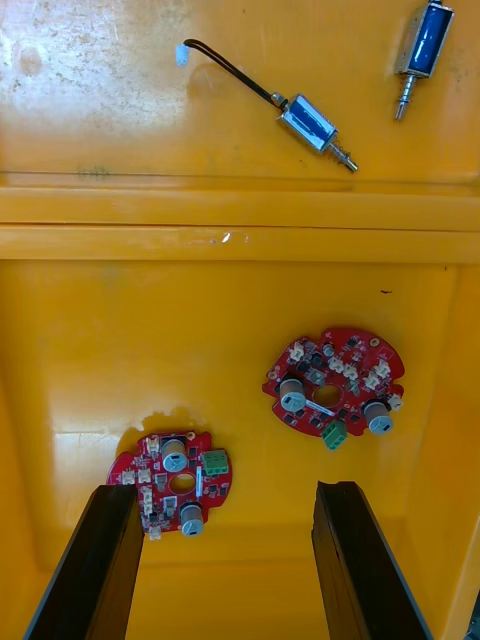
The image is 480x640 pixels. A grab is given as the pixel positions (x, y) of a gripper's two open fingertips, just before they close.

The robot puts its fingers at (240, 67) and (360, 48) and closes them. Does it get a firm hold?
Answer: No

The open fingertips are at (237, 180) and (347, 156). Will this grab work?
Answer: No

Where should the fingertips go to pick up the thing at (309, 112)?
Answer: [[293, 162], [336, 105]]

